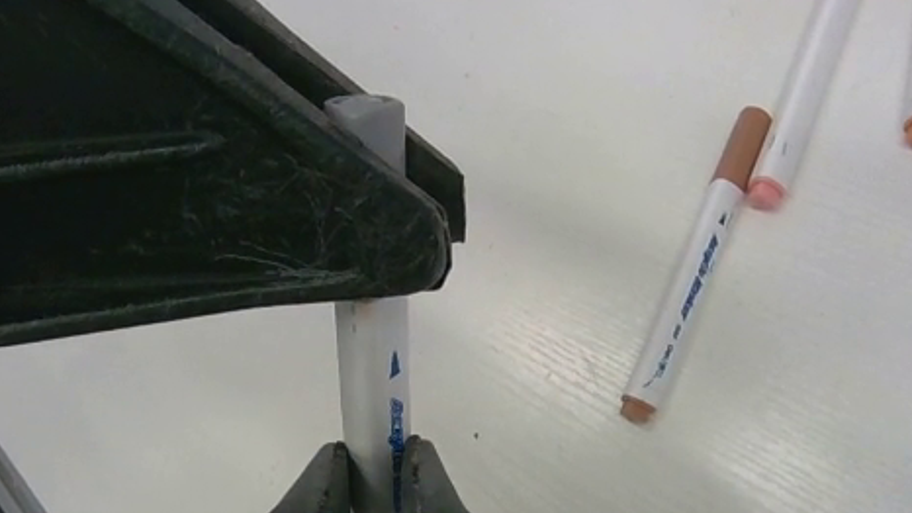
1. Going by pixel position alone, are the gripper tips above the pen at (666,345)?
No.
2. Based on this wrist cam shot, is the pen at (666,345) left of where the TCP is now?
No.
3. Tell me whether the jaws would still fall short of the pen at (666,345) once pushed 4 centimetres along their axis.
Yes.
